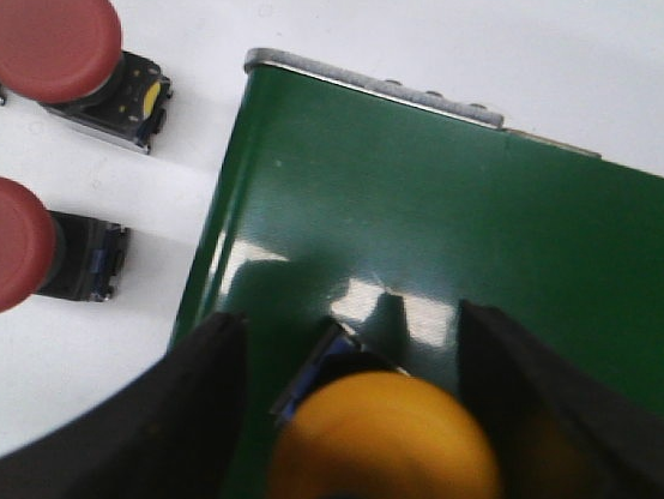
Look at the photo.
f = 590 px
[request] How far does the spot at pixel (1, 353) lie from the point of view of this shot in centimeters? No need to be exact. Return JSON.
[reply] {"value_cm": 23}
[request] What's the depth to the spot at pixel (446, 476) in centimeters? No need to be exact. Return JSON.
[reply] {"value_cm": 10}
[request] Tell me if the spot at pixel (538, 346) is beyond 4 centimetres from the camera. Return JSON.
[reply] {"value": true}
